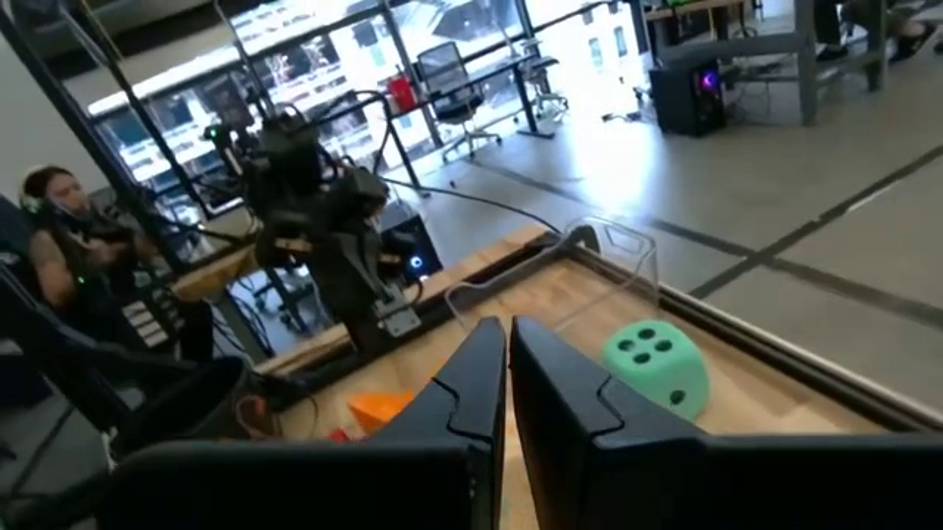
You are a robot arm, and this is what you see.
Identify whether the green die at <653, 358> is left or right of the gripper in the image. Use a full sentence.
The side of the gripper that the green die at <653, 358> is on is the right.
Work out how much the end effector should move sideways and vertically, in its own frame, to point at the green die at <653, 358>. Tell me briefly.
Go 16.5cm right and 19.2cm down.
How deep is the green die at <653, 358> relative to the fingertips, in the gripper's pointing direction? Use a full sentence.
Ignoring sideways offset, the green die at <653, 358> is ahead of the fingertips along the tool axis by 30.1cm.
